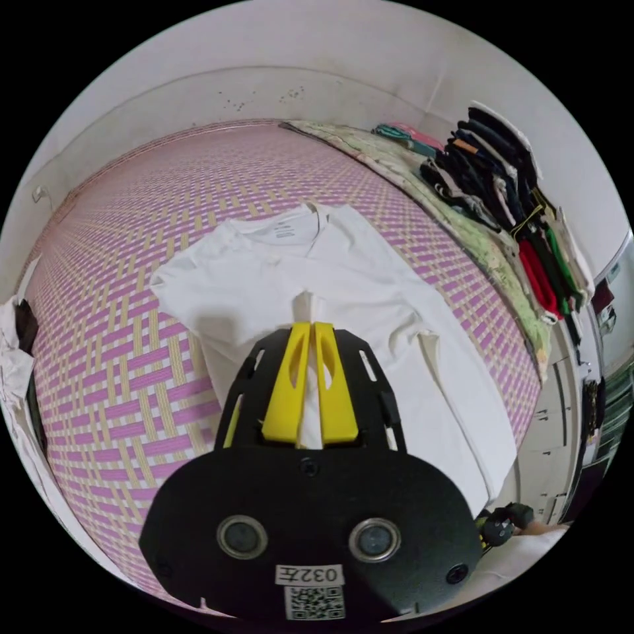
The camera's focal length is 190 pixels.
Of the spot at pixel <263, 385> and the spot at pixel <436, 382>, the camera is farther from the spot at pixel <436, 382>.
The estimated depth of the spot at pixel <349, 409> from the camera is 0.069 metres.
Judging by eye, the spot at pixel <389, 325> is 0.235 metres from the camera.
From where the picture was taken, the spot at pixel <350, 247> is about 0.292 metres away.
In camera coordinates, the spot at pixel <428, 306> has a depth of 0.259 metres.
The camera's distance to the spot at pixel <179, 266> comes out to 0.215 metres.
